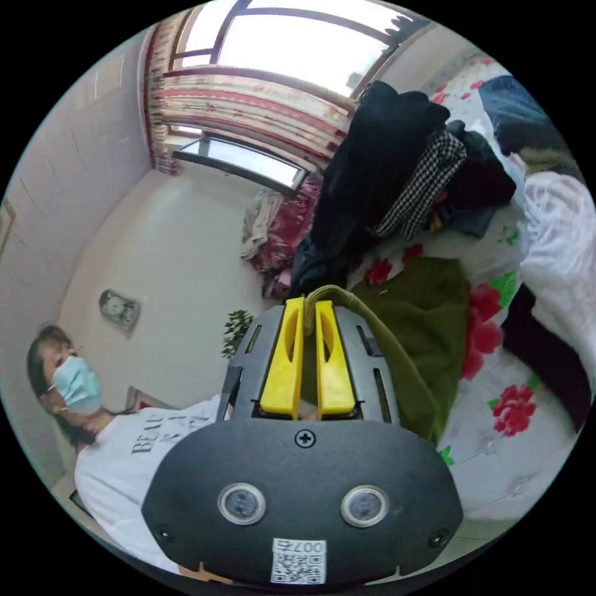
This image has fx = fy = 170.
Q: distance between the spot at pixel (x=233, y=291) and the spot at pixel (x=389, y=305)? Answer in feet. Return JSON.
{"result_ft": 6}
Is the spot at pixel (x=389, y=305) more remote from the camera than the spot at pixel (x=284, y=252)? Return JSON.
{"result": false}
How far does the camera sit from the spot at pixel (x=240, y=308)? Answer in feet. Return JSON.
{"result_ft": 6}
What distance separates the spot at pixel (x=250, y=257) from the camera? Answer in feet. Return JSON.
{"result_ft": 6}
What is the distance between the spot at pixel (x=250, y=257) and the spot at pixel (x=240, y=308), measured point to point? Answer in feet. Return JSON.
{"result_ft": 2}
Checking: how far is the spot at pixel (x=357, y=158) from my camera right now? Answer in feet. Return JSON.
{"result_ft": 1}
Is the spot at pixel (x=233, y=291) less than 4 ft from the camera? Return JSON.
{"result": false}
